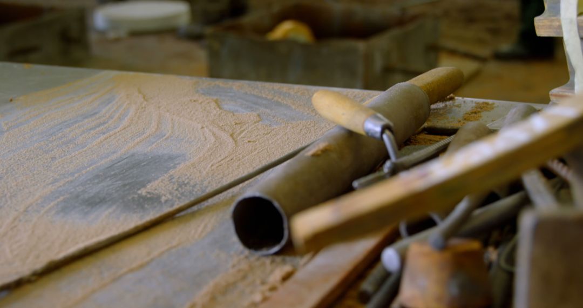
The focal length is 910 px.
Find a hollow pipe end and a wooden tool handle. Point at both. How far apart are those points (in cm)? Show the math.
Hollow pipe end: at (260, 224), depth: about 111.4 cm
Wooden tool handle: at (341, 110), depth: about 118.6 cm
Difference in the image plane: about 17.7 cm
Depth difference = 118.6 - 111.4 = 7.2 cm
Distance = sqrt(difference in the image plane^2 + depth difference^2) = sqrt(17.7^2 + 7.2^2) = 19.1 cm
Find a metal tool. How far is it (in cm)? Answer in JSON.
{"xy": [333, 162], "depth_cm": 112.4}
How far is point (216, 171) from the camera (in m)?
1.250
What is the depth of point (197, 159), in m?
1.294
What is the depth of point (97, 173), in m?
1.269
